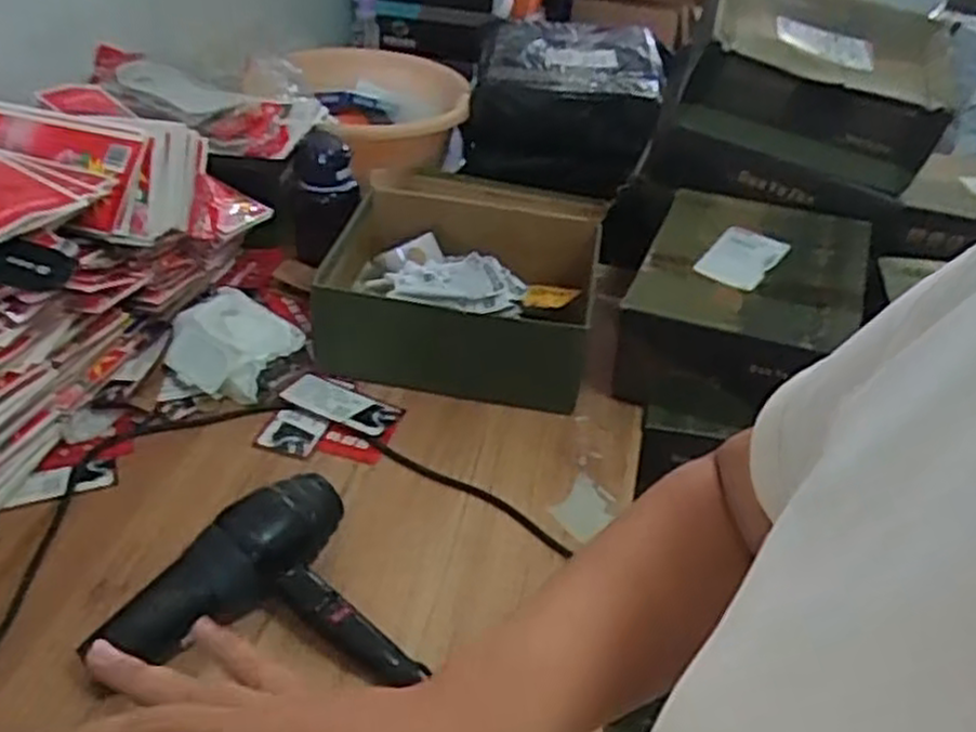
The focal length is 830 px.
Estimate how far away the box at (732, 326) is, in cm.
104.4
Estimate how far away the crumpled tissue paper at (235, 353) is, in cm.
97.8
